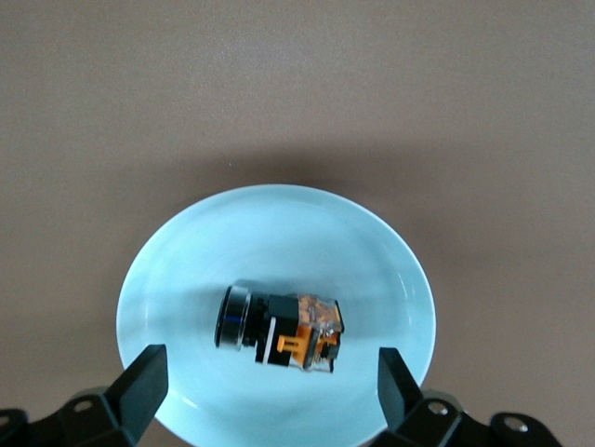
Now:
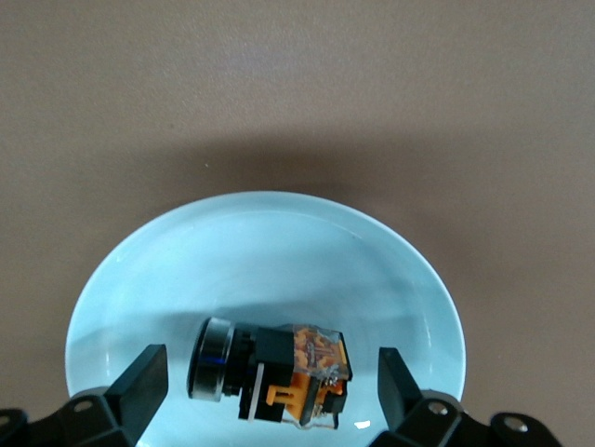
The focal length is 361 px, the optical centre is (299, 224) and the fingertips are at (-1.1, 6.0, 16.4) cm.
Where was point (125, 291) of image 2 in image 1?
[162, 268]
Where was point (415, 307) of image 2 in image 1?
[396, 282]
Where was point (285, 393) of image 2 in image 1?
[292, 342]
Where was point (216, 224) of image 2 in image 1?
[236, 211]
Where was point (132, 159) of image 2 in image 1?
[171, 159]
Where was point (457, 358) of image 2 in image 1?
[429, 322]
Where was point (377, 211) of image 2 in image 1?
[367, 202]
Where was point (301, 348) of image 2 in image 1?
[304, 310]
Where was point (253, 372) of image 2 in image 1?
[267, 325]
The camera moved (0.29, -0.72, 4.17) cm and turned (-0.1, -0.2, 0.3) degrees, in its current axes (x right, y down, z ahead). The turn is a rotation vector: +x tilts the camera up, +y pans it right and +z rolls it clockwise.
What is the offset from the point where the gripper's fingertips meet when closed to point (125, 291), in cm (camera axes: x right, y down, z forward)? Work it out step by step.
Same point in image 1: (162, 268)
Lens distortion: small
With the camera's turn undone = (162, 268) rotated by (0.1, 0.2, -0.3) degrees = (164, 268)
Disparity in x = 164 - 125 = 39 px
Pixels from centre = 164 - 299 = -135 px
Depth = (focal length · move right - pixels from centre · move ahead) / disparity = (361 · 0.29 - (-135) · 4.17) / 39 = (104.69 - (-562.95)) / 39 = 667.64 / 39 = 17.1 cm
Right of the camera ≈ -8.4 cm
Down from the camera ≈ 3.2 cm
Offset = (right, down, depth) - fingertips = (-8.4, 3.2, 17.1) - (-1.1, 6.0, 16.4) = (-7.3, -2.8, 0.7) cm
Between the fingers? no
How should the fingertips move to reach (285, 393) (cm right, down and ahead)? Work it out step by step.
Same point in image 1: (292, 342)
Lens distortion: small
With the camera's turn undone = (292, 342) rotated by (0.1, 0.2, -0.3) degrees = (294, 341)
Disparity in y = 341 - 393 = -52 px
Pixels from centre = 341 - 224 = 117 px
Depth = (focal length · move down - pixels from centre · move ahead) / disparity = (361 · (-0.72) - 117 · 4.17) / (-52) = (-259.92 - 487.89) / (-52) = -747.81 / (-52) = 14.4 cm
Right of the camera = (x - centre x) · depth / focal length = (285 - 299) · 14.4 / 361 = -0.6 cm
Down from the camera = (y - centre y) · depth / focal length = (393 - 224) · 14.4 / 361 = 6.7 cm
Offset = (right, down, depth) - fingertips = (-0.6, 6.7, 14.4) - (-1.1, 6.0, 16.4) = (0.5, 0.7, -2.0) cm
Between the fingers? yes
